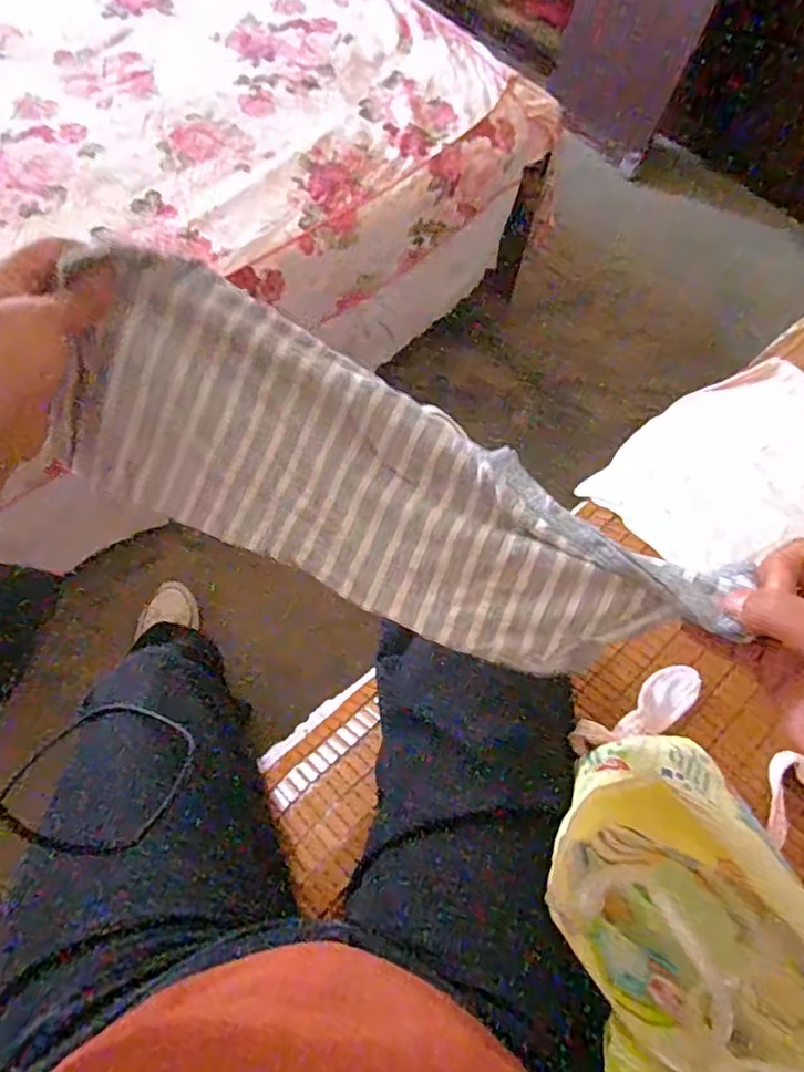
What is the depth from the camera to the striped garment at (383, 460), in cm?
37.5
